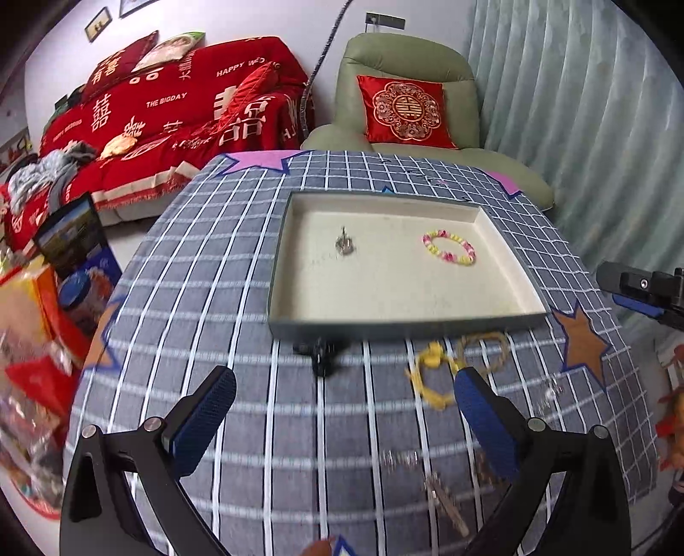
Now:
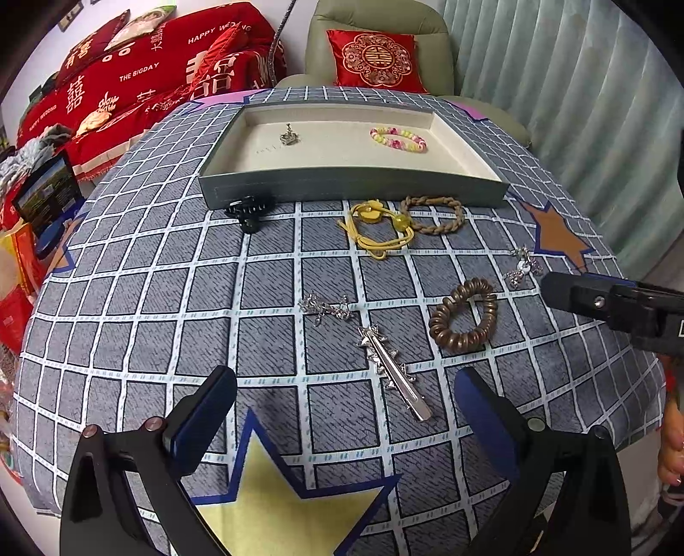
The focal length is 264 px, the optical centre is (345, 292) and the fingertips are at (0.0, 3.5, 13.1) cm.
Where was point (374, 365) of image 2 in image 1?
[432, 498]
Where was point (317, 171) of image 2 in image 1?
[386, 324]
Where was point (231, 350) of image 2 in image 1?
[320, 493]
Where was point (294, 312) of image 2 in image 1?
[372, 463]
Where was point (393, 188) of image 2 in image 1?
[450, 327]
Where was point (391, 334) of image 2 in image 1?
[445, 475]
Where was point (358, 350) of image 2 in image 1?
[421, 489]
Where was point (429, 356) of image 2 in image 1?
[470, 487]
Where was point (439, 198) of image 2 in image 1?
[489, 333]
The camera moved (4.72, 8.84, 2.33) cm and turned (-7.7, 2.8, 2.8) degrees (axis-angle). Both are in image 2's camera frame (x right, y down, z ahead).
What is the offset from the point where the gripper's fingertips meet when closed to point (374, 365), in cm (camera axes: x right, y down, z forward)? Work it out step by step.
In image 1: (432, 498)
Lens distortion: too large to triangulate
Depth ≈ 14.2 cm
Right of the camera ≈ 1.7 cm
Down from the camera ≈ 4.0 cm
From the fingertips = (right, down, depth) - fingertips = (1.7, 4.0, 14.2) - (0.0, 3.5, 13.1) = (1.7, 0.5, 1.1) cm
If I closed now, would that point be between the fingertips? maybe
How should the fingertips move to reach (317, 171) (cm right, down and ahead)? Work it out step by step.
In image 1: (386, 324)
Lens distortion: too large to triangulate
Depth ≈ 18.7 cm
Right of the camera ≈ -2.1 cm
Down from the camera ≈ -9.3 cm
From the fingertips = (right, down, depth) - fingertips = (-2.1, -9.3, 18.7) - (0.0, 3.5, 13.1) = (-2.1, -12.8, 5.6) cm
If I closed now, would that point be between the fingertips? no
